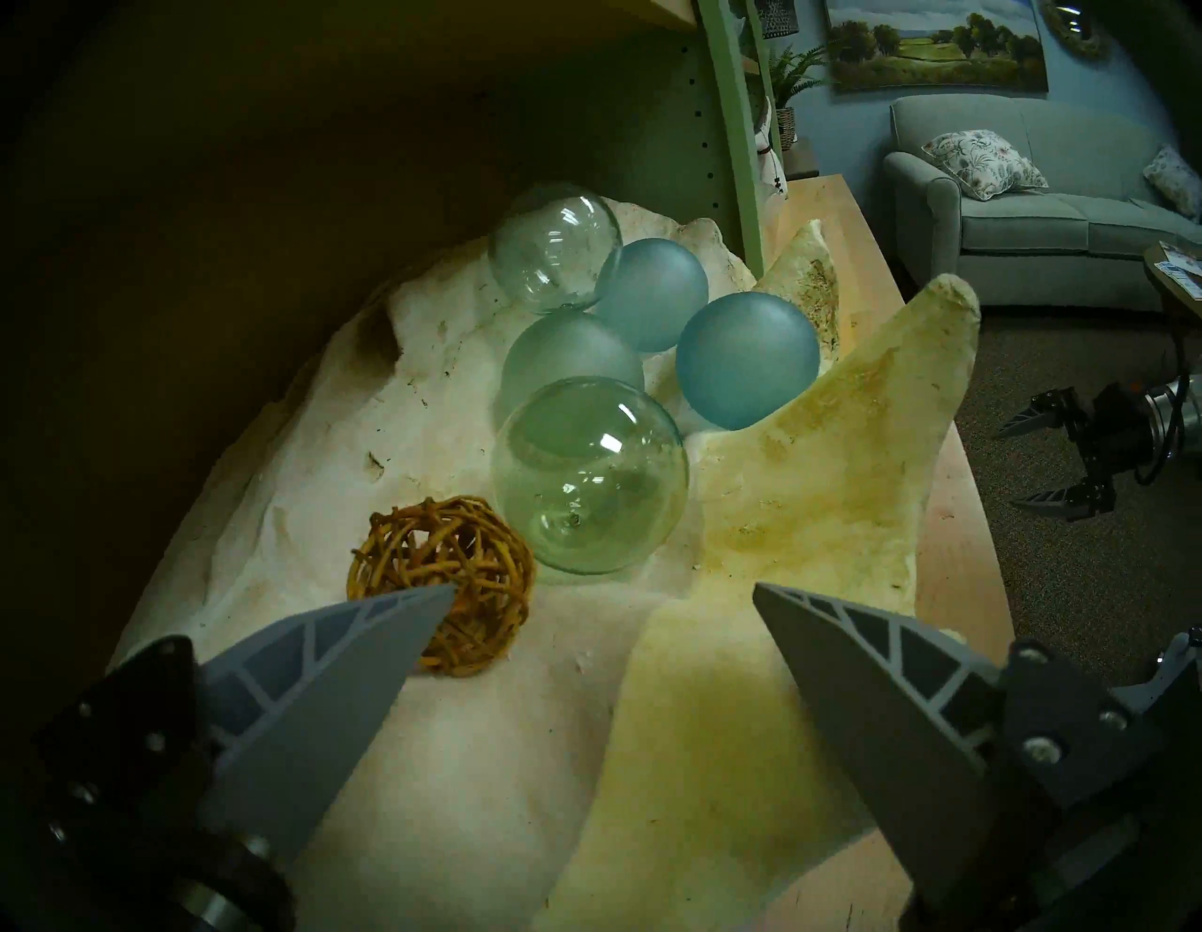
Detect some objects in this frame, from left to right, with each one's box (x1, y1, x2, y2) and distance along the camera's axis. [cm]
brown wicker ball: [347, 496, 535, 676], 19.1 cm
clear glass ball: [488, 184, 622, 314], 31.0 cm
clear glass ball: [491, 377, 689, 575], 22.4 cm
clear glass ball: [497, 310, 645, 421], 29.5 cm
blue frosted glass ball: [593, 238, 708, 352], 34.3 cm
blue frosted glass ball: [676, 292, 820, 430], 25.7 cm
green potted plant: [769, 45, 830, 151], 162.6 cm
floral throw pillow: [923, 130, 1048, 201], 144.5 cm

